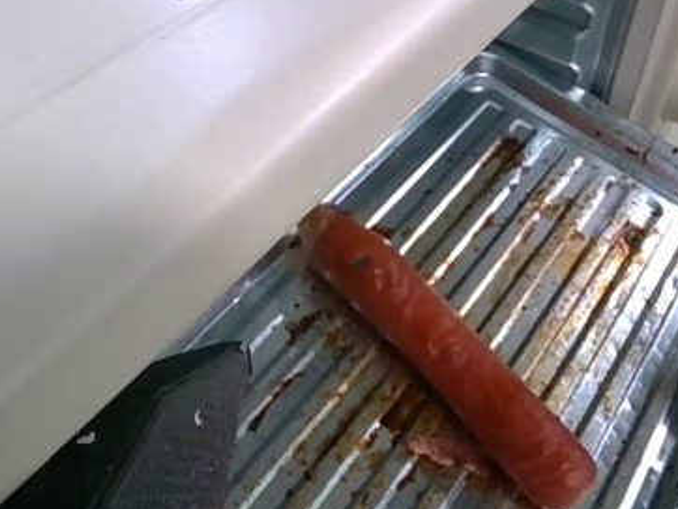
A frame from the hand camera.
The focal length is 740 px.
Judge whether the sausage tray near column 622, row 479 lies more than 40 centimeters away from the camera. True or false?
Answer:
false
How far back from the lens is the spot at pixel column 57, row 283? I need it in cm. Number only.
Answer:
6.9
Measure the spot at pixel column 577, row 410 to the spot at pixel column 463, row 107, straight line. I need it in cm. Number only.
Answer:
12.4
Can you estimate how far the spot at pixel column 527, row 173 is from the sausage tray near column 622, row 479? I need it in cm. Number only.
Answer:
11.3
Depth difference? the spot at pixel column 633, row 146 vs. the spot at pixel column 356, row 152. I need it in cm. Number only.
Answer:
16.6
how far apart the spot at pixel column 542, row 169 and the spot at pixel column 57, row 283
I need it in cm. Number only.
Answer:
21.6
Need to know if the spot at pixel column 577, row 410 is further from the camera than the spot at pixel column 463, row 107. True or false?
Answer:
false
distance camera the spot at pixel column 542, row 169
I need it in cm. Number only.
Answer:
25.9
